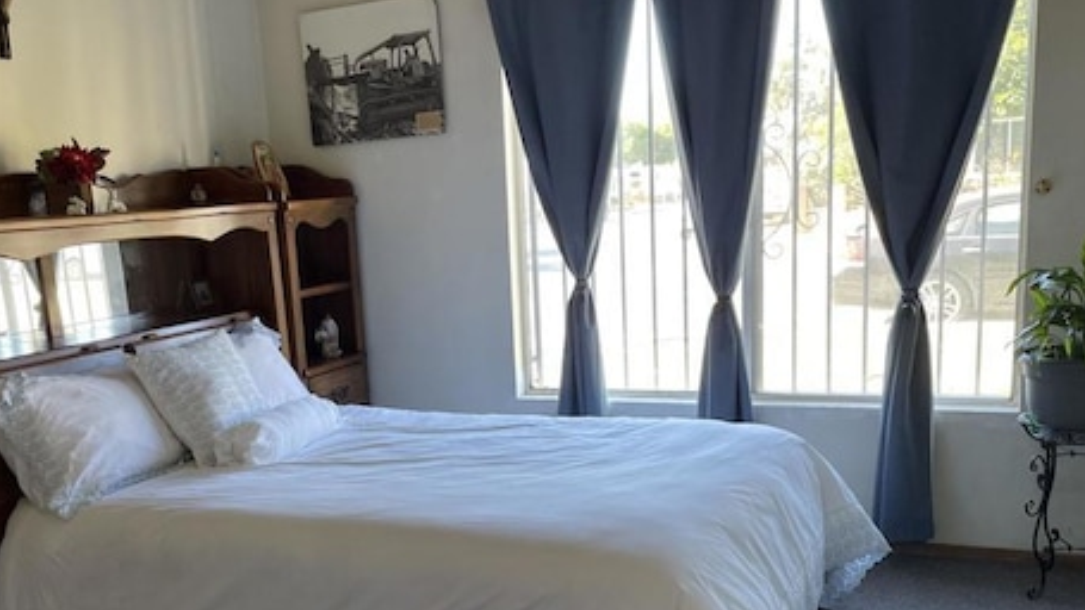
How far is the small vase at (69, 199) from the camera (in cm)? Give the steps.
Edges: (45, 199), (93, 199)
Real size ≈ 15.3 cm
Apparent size = 93 − 45 = 48 px
Focal length ≈ 1100 px
Distance = focal length × real size / apparent size = 1100 × 15.3 / 48 = 350.6 cm
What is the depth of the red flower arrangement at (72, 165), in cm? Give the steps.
Edges: (35, 163), (107, 163)
Real size ≈ 22.9 cm
Apparent size = 107 − 35 = 72 px
Distance = focal length × real size / apparent size = 1100 × 22.9 / 72 = 349.9 cm
